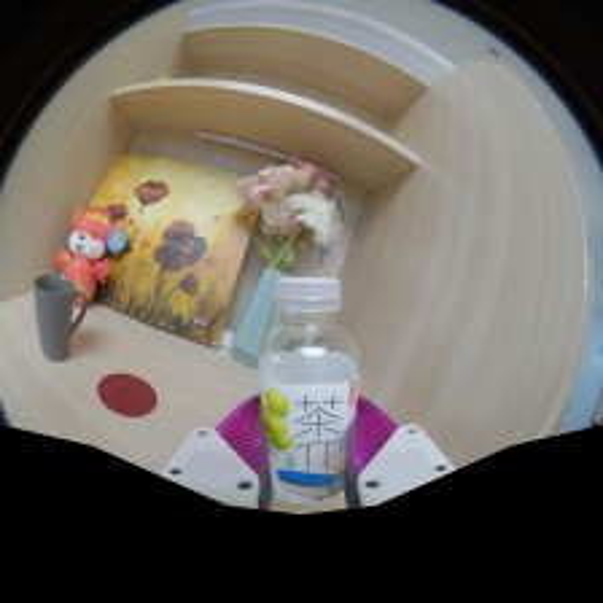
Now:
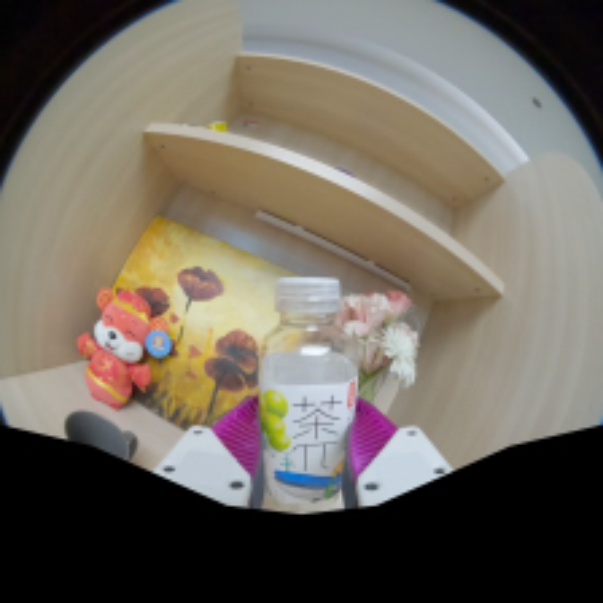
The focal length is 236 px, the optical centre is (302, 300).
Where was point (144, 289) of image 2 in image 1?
[108, 207]
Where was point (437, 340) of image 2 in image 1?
[367, 221]
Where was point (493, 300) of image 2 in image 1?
[410, 172]
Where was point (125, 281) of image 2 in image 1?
[95, 206]
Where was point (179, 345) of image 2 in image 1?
[133, 242]
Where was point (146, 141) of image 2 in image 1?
[113, 101]
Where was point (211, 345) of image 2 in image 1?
[158, 236]
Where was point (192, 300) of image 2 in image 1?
[145, 204]
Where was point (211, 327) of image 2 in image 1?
[158, 221]
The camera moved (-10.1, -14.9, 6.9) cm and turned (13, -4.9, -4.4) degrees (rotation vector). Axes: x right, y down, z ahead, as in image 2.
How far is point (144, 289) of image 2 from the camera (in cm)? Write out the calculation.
In image 1: (108, 207)
Lens distortion: too large to triangulate
Estimated depth ≈ 42.9 cm
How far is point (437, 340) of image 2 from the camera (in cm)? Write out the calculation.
In image 1: (367, 221)
Lens distortion: too large to triangulate
Estimated depth ≈ 48.5 cm
